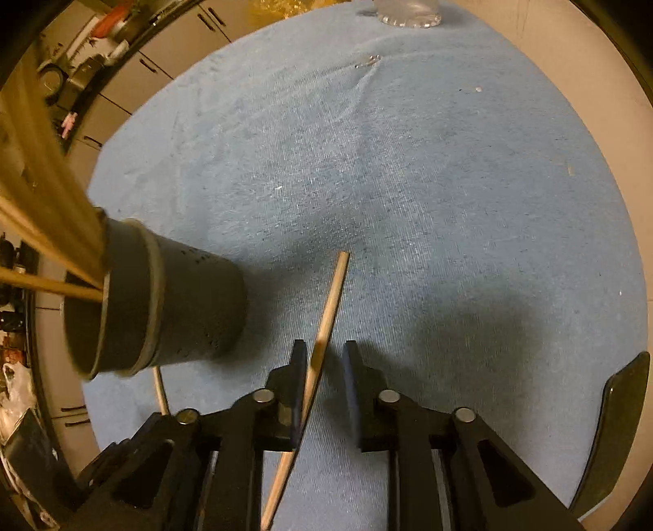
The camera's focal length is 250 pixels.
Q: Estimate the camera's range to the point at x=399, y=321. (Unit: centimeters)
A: 13.6 centimeters
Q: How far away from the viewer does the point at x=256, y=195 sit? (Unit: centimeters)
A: 17.4 centimeters
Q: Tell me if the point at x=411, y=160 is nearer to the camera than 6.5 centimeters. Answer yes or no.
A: no
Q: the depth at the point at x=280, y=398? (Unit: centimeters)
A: 7.9 centimeters
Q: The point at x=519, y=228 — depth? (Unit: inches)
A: 4.7 inches
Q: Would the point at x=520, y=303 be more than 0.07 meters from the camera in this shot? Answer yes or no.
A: yes
